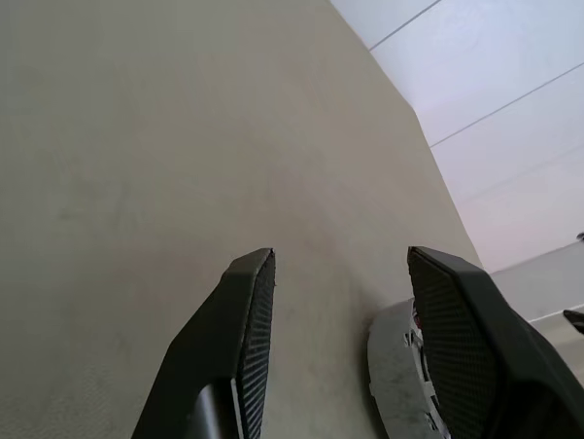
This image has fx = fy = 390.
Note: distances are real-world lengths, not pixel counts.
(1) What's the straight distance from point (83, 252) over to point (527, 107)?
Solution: Around 93 centimetres.
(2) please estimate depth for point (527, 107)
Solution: Looks like 81 centimetres.
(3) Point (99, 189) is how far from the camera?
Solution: That's 14 centimetres.
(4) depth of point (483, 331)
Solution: 6 centimetres.
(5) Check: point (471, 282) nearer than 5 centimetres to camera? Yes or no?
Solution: no
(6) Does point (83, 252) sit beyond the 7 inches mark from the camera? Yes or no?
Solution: no
